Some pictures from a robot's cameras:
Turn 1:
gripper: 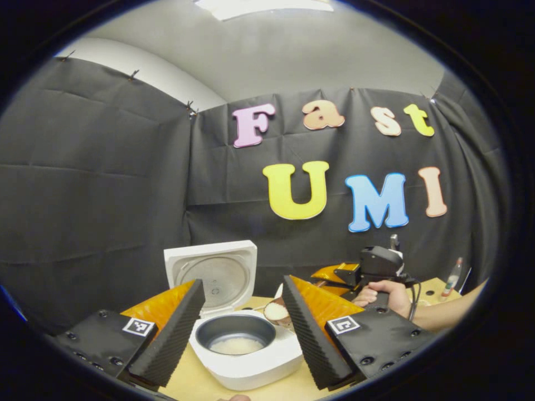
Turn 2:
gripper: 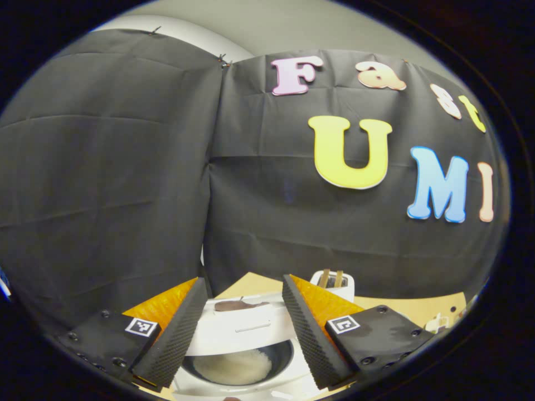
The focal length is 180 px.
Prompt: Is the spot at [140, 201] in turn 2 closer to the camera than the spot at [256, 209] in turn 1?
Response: Yes.

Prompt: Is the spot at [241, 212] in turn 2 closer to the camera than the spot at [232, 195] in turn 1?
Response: Yes.

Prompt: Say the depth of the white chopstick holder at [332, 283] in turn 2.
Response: 0.433 metres.

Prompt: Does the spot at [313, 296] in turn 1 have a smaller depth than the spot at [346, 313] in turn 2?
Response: No.

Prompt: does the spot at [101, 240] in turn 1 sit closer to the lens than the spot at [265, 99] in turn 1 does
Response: Yes.

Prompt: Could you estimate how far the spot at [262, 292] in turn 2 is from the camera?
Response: 0.645 metres.

